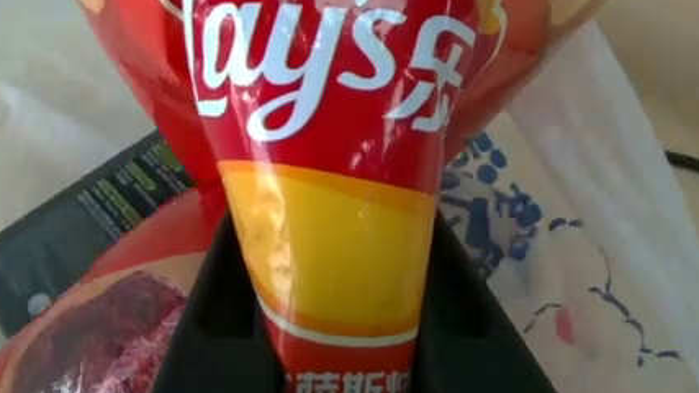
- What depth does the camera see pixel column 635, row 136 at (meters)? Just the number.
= 0.272
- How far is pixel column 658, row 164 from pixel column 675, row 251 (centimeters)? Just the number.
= 4.6
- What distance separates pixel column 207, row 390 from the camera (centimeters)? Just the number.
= 6.5
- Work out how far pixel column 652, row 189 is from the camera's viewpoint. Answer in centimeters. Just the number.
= 25.6
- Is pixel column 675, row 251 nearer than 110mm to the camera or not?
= No.
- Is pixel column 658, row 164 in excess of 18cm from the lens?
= Yes.
